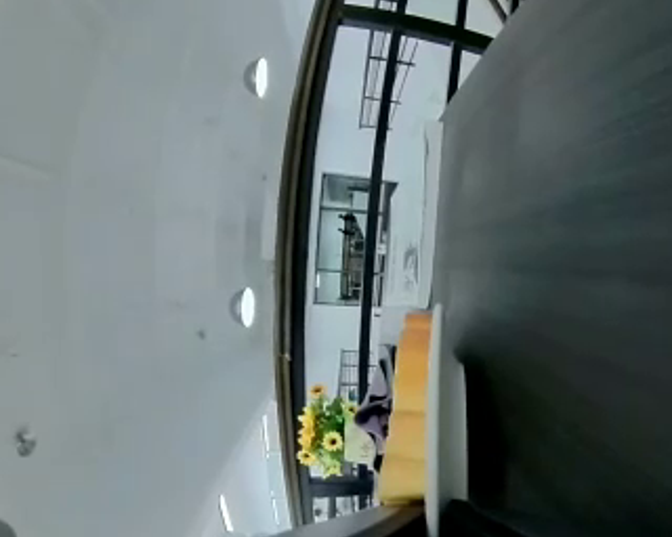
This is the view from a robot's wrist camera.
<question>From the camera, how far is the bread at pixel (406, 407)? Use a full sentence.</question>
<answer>The bread at pixel (406, 407) lies at roughly 0.11 metres from the camera.</answer>
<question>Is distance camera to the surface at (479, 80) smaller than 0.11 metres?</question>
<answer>nope</answer>
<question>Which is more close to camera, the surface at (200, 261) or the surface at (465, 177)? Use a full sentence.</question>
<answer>Of the surface at (465, 177) and the surface at (200, 261), the one nearer the lens is the surface at (465, 177).</answer>
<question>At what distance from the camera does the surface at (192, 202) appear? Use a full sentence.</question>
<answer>In this image, the depth of the surface at (192, 202) is roughly 4.78 metres.</answer>
